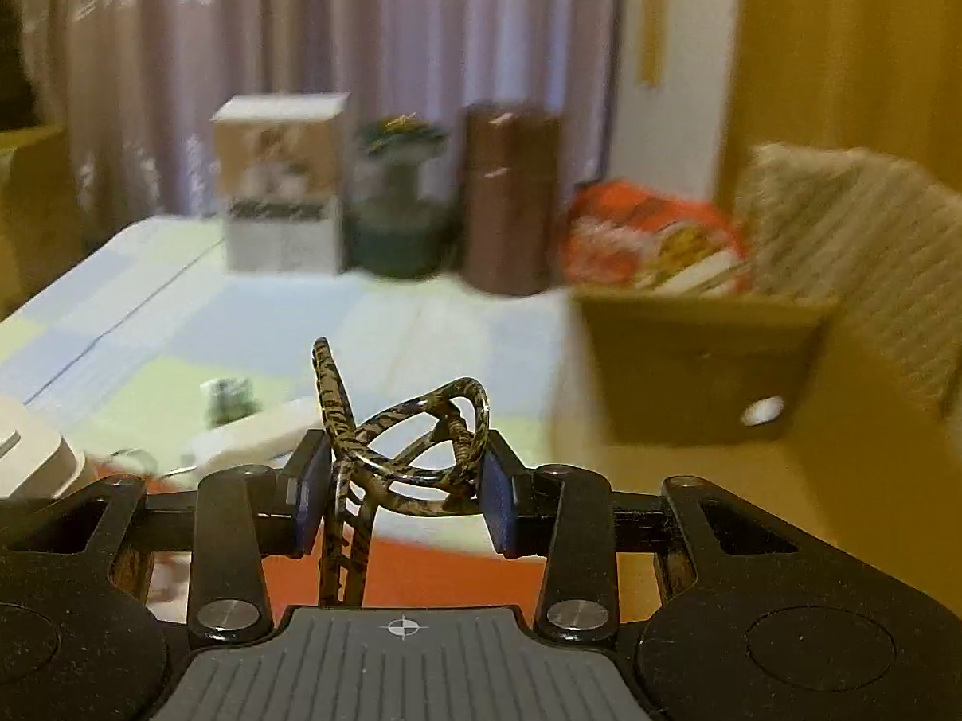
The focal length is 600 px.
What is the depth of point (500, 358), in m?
0.534
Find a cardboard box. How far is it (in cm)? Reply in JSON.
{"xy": [707, 361], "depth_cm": 38.0}
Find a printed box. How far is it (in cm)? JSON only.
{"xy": [283, 183], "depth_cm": 61.8}
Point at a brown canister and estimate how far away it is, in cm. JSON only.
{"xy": [510, 200], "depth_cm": 59.3}
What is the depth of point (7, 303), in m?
1.108
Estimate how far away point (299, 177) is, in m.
0.615
